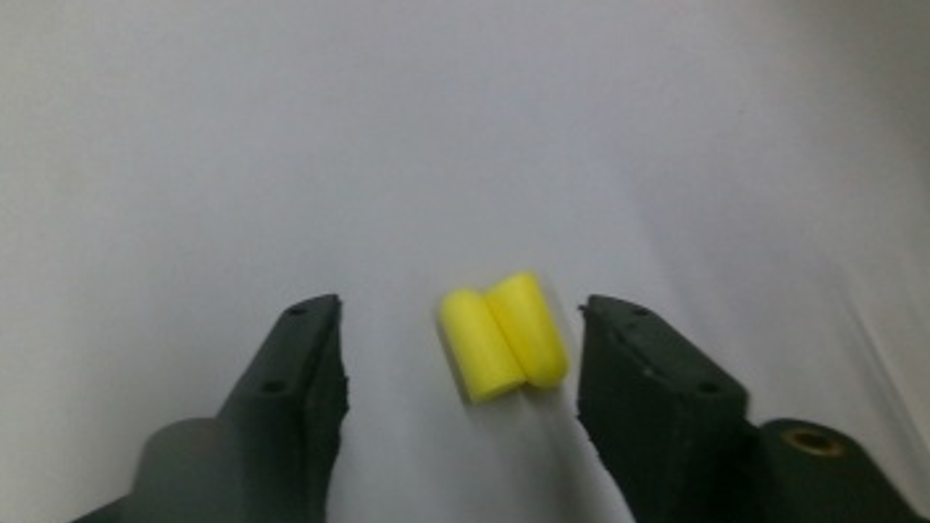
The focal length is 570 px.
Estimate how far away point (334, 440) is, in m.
0.09
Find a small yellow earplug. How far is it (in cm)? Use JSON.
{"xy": [487, 363], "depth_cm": 12.1}
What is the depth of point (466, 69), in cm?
15.3
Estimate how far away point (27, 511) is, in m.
0.13
